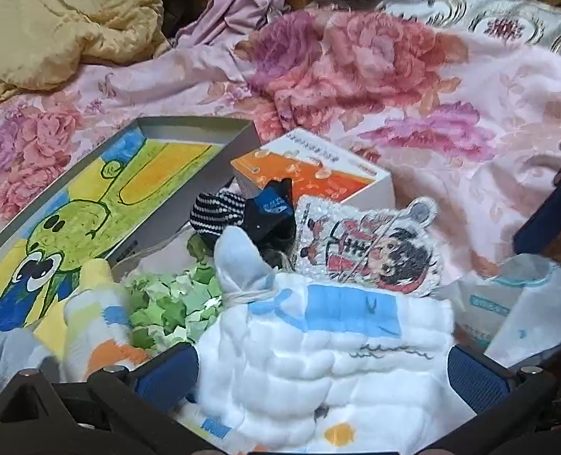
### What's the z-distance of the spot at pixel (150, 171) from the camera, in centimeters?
Roughly 45.4 cm.

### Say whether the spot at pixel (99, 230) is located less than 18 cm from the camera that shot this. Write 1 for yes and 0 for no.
0

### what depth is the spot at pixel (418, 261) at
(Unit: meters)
0.218 m from the camera.

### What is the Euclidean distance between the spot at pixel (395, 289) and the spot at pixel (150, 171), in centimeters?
Looks like 34.2 cm.

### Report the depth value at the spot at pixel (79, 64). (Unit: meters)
Estimated at 0.665 m.

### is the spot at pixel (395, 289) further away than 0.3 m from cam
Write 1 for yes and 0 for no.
0

